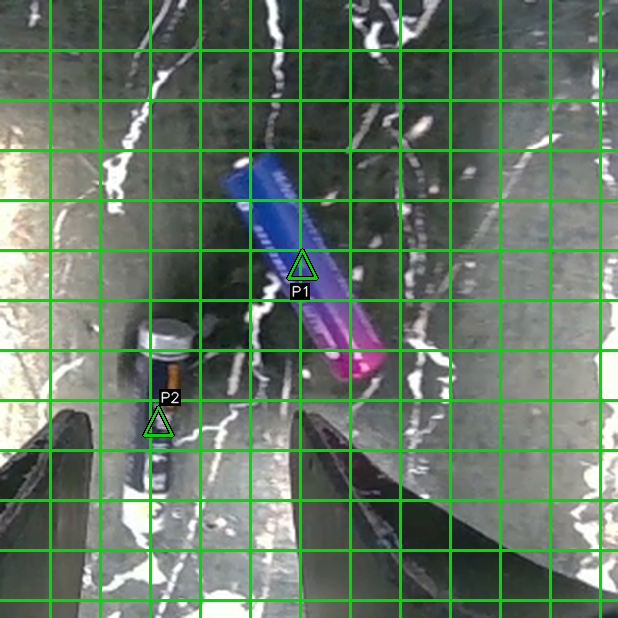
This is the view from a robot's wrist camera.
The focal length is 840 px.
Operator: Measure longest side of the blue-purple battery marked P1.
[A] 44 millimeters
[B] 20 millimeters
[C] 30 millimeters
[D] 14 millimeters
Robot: [A] 44 millimeters
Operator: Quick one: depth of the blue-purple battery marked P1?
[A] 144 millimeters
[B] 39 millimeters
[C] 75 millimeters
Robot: [A] 144 millimeters
